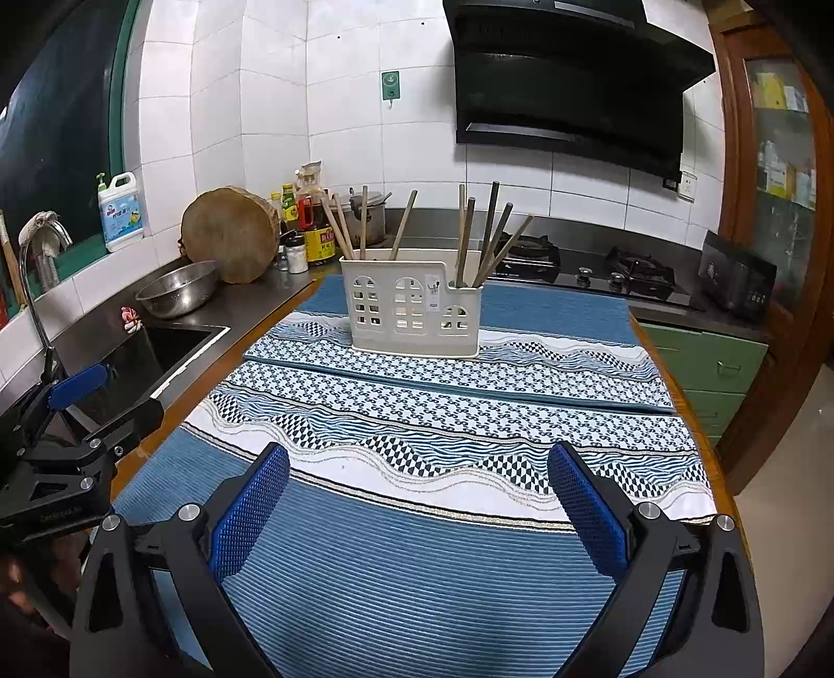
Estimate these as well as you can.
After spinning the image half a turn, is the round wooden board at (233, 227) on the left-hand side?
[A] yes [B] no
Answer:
B
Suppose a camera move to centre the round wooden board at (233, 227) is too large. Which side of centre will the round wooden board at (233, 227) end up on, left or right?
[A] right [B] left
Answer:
A
